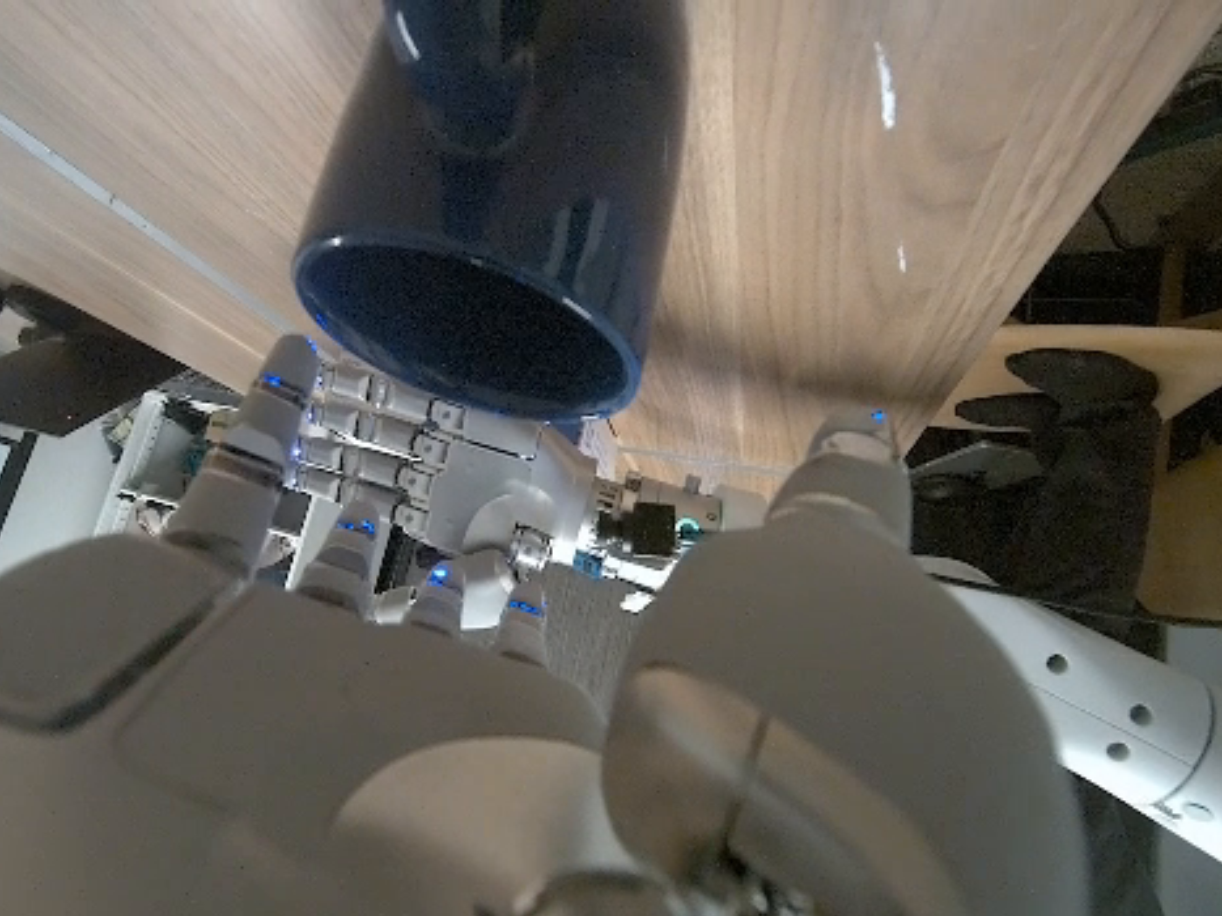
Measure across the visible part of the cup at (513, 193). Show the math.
Physical size ~ 7.0 cm
Edges: (329, 159), (668, 222)
Apparent size = sqrt((668 - 329)**2 + (222 - 159)**2) = 345 px
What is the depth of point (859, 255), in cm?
23.0
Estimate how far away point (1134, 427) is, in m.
1.169
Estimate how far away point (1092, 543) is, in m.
1.192
